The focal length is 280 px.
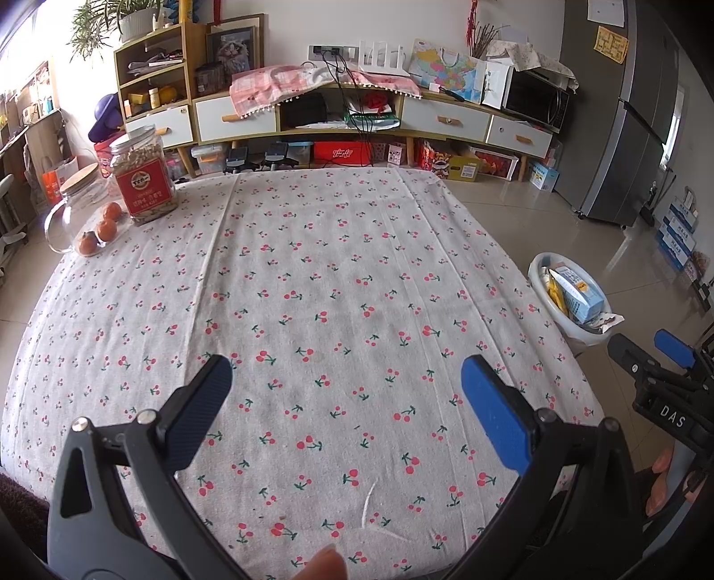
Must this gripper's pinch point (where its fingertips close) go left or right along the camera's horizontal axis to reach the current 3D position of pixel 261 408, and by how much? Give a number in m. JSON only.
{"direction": "left", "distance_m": 0.068}

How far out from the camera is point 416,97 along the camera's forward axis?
38.89 inches

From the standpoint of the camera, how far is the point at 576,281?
336mm

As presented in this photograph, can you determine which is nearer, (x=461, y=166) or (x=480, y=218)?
(x=480, y=218)

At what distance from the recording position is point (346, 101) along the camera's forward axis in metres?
1.095

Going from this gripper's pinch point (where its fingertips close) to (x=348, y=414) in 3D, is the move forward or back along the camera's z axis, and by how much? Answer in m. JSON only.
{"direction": "forward", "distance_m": 0.071}

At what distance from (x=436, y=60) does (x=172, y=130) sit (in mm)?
1345

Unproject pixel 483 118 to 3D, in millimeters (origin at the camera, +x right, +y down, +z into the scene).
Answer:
(685, -805, 1067)

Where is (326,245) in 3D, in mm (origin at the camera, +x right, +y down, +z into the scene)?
(-23, -45, 343)

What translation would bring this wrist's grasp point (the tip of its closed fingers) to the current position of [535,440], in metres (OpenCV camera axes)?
(0.054, 0.010, -0.077)

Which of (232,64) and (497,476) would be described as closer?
(497,476)

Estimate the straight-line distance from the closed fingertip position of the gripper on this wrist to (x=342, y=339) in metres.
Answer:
0.122

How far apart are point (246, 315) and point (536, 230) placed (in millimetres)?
1243

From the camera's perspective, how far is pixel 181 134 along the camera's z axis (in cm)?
95.5

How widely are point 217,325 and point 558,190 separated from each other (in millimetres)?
1956

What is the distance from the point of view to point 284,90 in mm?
912

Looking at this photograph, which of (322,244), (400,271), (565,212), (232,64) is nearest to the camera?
(400,271)

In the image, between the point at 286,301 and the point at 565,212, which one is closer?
the point at 286,301

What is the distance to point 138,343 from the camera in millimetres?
221

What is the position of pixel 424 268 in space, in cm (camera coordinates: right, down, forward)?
(9.4, -1.4, 32.0)

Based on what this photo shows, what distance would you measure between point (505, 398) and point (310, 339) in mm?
196

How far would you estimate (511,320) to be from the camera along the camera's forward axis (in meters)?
0.269

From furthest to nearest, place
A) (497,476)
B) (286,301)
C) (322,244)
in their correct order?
(322,244)
(286,301)
(497,476)

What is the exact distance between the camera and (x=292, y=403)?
0.205 metres

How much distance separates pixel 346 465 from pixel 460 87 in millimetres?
1598

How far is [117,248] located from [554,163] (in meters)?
2.062

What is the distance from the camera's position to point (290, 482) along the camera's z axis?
0.158m
